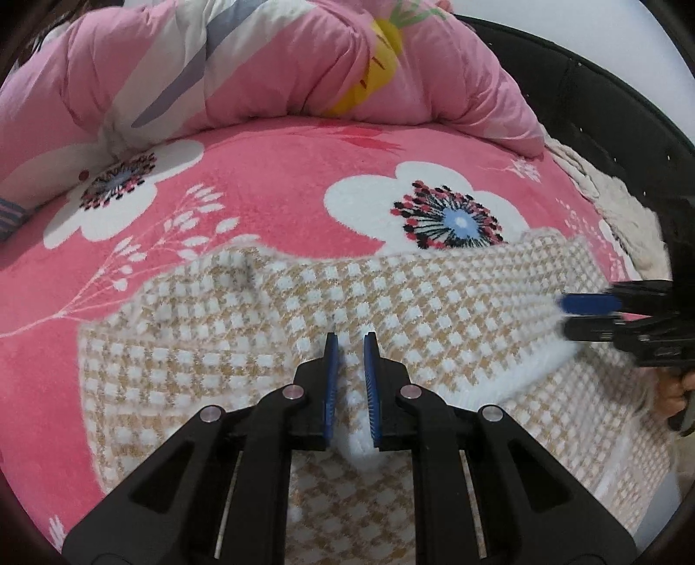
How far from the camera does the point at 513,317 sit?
0.145 meters

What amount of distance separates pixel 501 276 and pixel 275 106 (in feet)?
1.145

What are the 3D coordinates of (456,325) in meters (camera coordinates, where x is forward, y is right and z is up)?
(0.132, 0.057, -0.026)

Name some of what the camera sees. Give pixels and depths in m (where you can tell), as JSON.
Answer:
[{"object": "pink flowered bedspread", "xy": [269, 174], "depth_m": 0.245}, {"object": "cream cloth", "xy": [621, 208]}, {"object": "black headboard", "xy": [608, 125]}, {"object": "tan-and-white checked knit garment", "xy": [391, 312], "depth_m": 0.132}, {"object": "rolled pink quilt", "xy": [261, 74], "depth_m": 0.249}]

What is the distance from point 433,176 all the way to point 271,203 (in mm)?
191

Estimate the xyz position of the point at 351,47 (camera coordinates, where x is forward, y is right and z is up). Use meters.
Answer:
(0.248, 0.002, 0.294)

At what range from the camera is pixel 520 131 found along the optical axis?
40.2cm

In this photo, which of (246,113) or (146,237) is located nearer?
(146,237)

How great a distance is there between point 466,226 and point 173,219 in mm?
271

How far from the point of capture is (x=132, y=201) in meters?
0.203

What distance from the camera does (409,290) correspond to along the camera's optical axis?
14.1cm

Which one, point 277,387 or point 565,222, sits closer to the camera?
point 277,387

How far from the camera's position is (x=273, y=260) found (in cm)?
13.8

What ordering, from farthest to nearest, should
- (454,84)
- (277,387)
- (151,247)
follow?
(454,84), (151,247), (277,387)

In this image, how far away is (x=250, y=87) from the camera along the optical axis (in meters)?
0.261

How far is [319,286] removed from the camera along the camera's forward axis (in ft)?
0.442

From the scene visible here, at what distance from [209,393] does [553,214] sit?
16.79 inches

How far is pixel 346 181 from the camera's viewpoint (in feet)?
0.829
